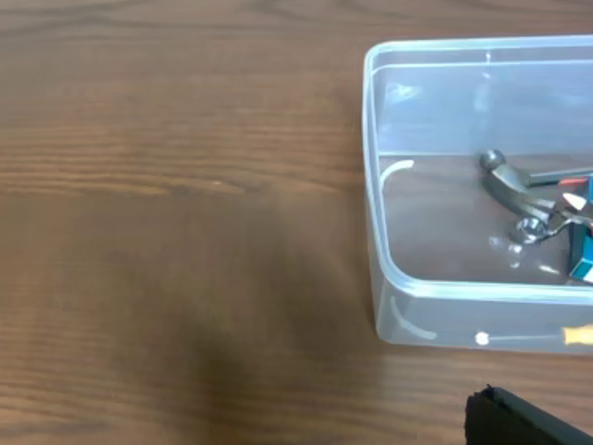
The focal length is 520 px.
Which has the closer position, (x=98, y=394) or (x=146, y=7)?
(x=98, y=394)

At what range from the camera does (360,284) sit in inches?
14.46

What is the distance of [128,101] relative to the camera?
470mm

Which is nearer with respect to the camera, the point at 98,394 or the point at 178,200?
the point at 98,394

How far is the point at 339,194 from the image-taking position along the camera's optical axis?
0.411 metres

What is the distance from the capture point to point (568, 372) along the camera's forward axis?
0.337 m

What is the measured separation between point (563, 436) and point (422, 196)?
0.339 metres

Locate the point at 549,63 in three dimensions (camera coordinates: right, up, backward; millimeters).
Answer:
(161, 103, -364)

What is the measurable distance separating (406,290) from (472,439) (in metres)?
0.158

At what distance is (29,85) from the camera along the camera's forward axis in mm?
484

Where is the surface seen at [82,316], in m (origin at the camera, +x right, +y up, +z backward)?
(-0.151, -0.066, -0.346)

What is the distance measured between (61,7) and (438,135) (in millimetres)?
438

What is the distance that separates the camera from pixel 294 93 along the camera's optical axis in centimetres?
47.6

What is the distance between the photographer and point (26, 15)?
552 millimetres

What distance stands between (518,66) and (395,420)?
23.9 cm

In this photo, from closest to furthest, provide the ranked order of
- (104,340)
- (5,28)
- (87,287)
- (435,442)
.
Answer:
(435,442), (104,340), (87,287), (5,28)

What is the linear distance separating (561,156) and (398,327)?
0.699 feet

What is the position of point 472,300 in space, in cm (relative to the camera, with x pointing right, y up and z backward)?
(8.1, -3.7, -25.9)

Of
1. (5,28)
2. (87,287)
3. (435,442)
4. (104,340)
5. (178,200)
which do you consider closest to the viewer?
(435,442)

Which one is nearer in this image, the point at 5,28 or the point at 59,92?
the point at 59,92

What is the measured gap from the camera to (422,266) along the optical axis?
0.375 meters

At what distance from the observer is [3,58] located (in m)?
0.510

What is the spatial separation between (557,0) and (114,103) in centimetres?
44.0
